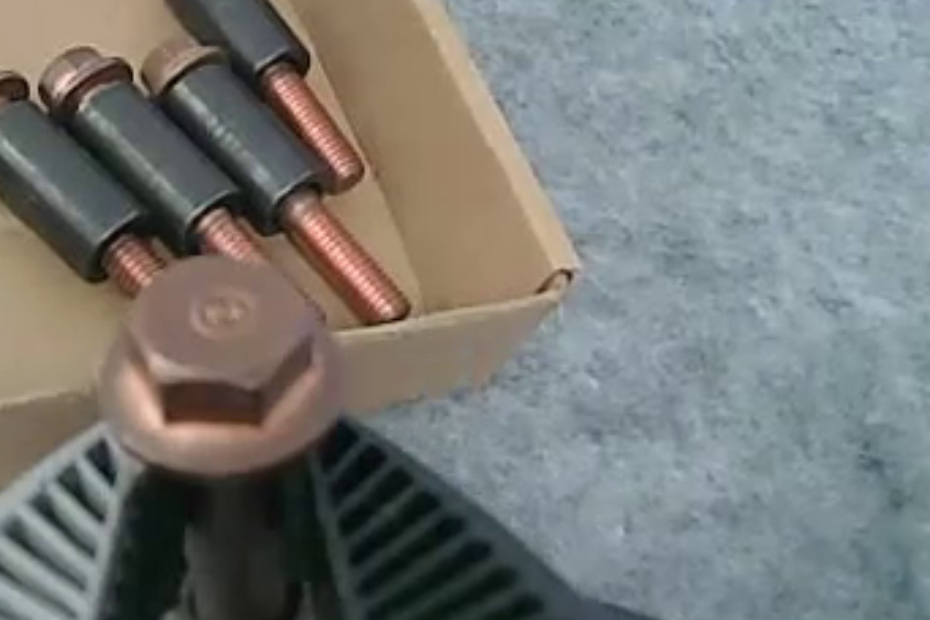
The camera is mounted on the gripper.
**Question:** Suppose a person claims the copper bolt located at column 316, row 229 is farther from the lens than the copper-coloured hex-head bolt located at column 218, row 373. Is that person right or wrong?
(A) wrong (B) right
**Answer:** B

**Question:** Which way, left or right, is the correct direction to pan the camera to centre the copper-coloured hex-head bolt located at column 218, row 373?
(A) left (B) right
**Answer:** A

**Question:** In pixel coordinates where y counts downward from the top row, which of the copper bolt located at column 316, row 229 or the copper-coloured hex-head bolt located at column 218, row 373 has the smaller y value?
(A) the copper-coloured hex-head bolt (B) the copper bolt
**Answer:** B

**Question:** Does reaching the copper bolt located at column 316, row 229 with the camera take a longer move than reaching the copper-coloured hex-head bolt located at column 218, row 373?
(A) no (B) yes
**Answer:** B

